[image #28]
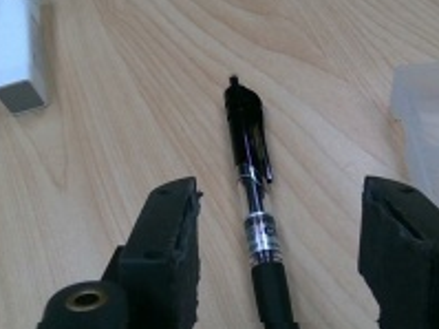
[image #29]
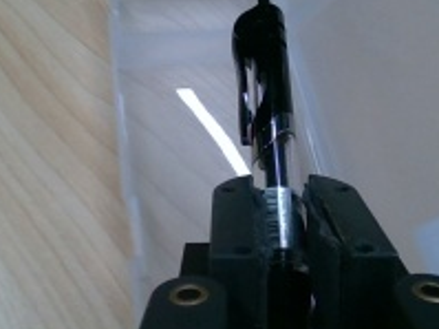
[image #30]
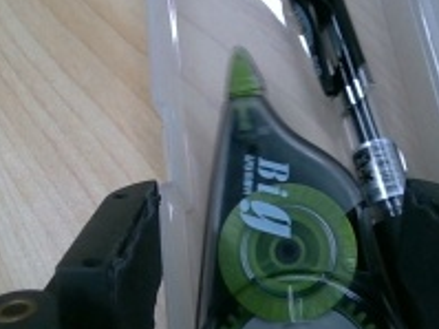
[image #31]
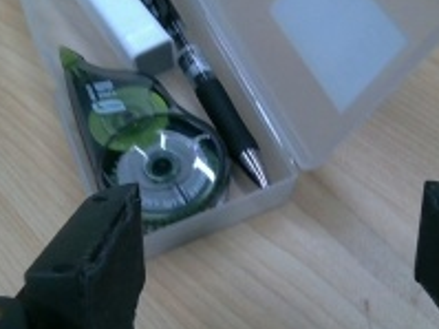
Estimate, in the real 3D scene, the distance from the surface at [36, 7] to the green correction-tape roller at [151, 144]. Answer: 0.113 m
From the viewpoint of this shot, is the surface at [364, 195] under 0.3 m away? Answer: Yes
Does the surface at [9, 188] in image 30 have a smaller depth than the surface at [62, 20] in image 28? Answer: Yes
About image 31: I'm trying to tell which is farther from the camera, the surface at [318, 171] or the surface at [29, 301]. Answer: The surface at [318, 171]
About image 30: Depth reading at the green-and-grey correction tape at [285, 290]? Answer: 0.085 m
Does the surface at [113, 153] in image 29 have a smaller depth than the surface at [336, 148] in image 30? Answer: No
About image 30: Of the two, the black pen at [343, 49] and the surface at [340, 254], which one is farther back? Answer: The black pen at [343, 49]
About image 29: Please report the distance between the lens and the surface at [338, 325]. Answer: 0.076 m
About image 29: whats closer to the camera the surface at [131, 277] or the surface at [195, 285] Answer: The surface at [195, 285]
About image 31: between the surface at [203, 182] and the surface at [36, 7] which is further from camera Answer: The surface at [36, 7]
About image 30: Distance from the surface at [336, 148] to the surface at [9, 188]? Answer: 0.095 m
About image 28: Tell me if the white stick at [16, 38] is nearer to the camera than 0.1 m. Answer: No
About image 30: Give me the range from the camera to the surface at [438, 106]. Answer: 0.132 m
